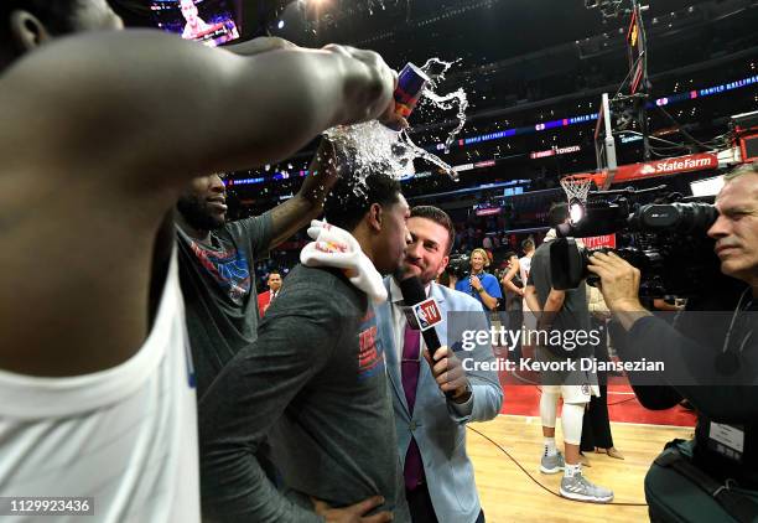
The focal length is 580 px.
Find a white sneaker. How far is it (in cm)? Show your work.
Position in the image: (585, 490)
Edges: (561, 483), (612, 498)
Span in the image = sqrt((612 - 561)**2 + (498 - 483)**2) = 53 px
Physical span ~ 30.5 cm
Distance = focal length * physical span / span in the image = 580 * 30.5 / 53 = 333.8 cm
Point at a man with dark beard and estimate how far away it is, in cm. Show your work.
Position in the image: (233, 262)
Edges: (198, 398), (325, 140)
Span in the image = sqrt((325 - 198)**2 + (398 - 140)**2) = 288 px
Physical span ~ 99.7 cm
Distance = focal length * physical span / span in the image = 580 * 99.7 / 288 = 200.8 cm
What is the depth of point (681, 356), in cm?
190.3
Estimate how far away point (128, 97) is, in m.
0.85
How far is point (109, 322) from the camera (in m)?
0.89
